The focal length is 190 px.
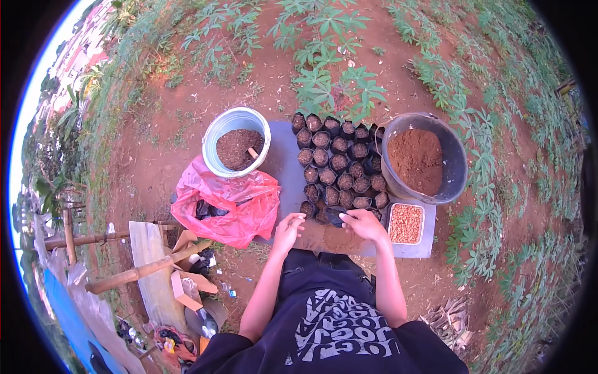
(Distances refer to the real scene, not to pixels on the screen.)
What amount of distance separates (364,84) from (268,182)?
30.98 inches

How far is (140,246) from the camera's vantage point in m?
1.150

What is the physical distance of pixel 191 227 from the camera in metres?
0.644

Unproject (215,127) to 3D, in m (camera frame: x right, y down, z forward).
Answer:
(-0.325, -0.238, 0.632)

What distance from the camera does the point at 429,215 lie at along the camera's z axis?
2.216 feet

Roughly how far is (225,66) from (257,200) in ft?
4.454

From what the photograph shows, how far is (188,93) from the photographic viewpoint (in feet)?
5.596

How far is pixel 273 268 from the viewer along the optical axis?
0.439m

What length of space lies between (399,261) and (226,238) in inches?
53.63

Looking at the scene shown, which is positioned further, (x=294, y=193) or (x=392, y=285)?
(x=294, y=193)

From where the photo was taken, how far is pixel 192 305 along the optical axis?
1.117 metres

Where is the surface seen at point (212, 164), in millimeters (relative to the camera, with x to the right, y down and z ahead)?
(-322, -96, 618)

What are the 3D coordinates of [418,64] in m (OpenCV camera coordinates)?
(1.081, -1.198, 1.250)

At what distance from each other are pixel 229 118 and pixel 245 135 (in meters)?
0.114

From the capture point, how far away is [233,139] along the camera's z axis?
704 millimetres

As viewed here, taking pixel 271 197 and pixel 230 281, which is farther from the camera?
pixel 230 281

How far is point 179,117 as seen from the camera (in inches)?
65.24

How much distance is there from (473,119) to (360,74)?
142.4cm

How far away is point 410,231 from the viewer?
646mm

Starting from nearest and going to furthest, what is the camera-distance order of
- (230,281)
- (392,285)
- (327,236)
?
(392,285), (327,236), (230,281)

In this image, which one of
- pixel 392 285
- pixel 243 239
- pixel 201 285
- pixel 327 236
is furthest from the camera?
pixel 201 285

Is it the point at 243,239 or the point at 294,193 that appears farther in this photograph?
the point at 294,193

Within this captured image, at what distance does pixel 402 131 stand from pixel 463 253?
1.555m
